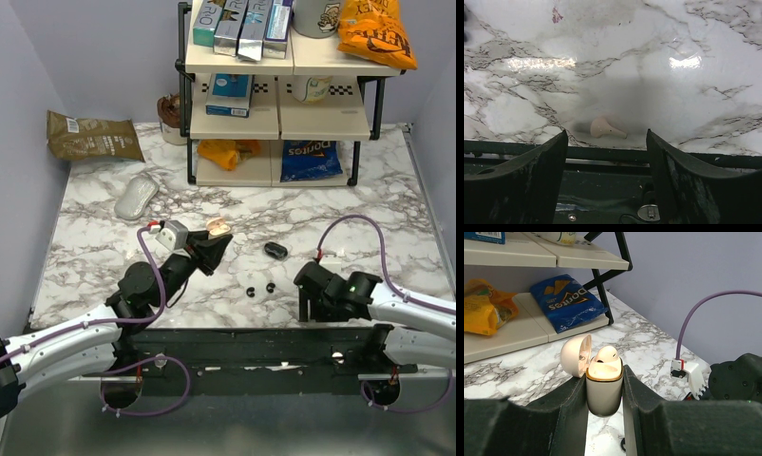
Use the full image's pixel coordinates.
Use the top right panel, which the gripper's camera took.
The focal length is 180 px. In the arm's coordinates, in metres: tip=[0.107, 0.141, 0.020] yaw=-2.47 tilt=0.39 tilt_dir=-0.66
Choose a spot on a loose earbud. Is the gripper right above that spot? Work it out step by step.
Loose earbud: at (600, 127)
Going straight down, the gripper lands at: (608, 129)
Gap right in the picture ≈ -0.007 m
Gap up in the picture ≈ 0.003 m
Picture right, in the arm's axes = (cos(yaw), sin(yaw)) = (cos(-2.47), sin(-2.47)) = (-0.783, -0.622)
Picture up, in the arm's axes = (-sin(yaw), cos(yaw)) = (0.622, -0.783)
Move = gap right × picture right + gap up × picture up = -0.007 × (-0.783, -0.622) + 0.003 × (0.622, -0.783) = (0.007, 0.002) m
New position = tip + move = (0.107, 0.141) + (0.007, 0.002) = (0.114, 0.143) m
Length of the move = √(0.007² + 0.002²) = 0.007 m
Lined up (within 0.02 m)? 0.007 < 0.02, so yes
